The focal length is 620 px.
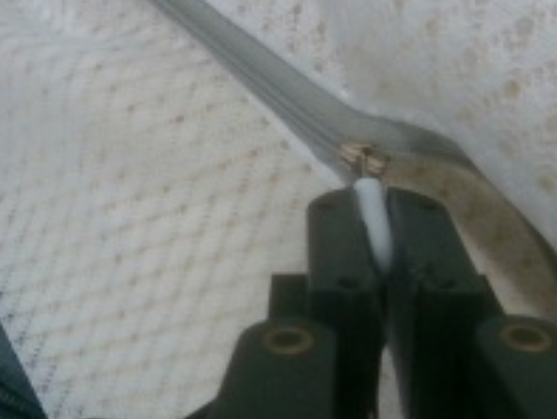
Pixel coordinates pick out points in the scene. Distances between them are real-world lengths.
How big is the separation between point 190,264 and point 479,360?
91 mm

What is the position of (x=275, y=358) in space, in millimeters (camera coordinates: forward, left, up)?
(67, 0, -16)

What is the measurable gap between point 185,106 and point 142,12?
33mm

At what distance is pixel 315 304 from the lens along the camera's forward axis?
0.077m

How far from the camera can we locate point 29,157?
179 millimetres

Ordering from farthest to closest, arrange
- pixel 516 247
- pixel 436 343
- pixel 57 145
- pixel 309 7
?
pixel 57 145 → pixel 309 7 → pixel 516 247 → pixel 436 343

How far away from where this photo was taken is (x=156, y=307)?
149 millimetres

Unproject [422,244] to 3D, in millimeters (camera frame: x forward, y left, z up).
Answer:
(84, -20, -5)

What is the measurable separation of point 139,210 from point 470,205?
0.083m

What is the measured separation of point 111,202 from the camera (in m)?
0.164

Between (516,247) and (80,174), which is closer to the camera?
(516,247)

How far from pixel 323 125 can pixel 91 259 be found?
0.072m

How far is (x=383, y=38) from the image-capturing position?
0.119 meters

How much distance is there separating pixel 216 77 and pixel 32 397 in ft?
0.548

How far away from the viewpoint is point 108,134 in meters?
0.167

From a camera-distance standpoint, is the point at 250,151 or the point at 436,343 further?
the point at 250,151

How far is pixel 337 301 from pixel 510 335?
2.1 centimetres

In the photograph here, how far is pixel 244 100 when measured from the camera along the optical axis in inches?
6.04

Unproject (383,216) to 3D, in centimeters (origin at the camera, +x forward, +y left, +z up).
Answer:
(9.9, -1.7, -0.1)

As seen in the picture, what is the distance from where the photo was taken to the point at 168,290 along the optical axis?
149 millimetres

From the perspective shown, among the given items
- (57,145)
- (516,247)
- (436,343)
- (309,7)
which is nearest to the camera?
(436,343)

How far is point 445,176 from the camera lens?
12.2 cm

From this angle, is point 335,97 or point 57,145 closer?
point 335,97
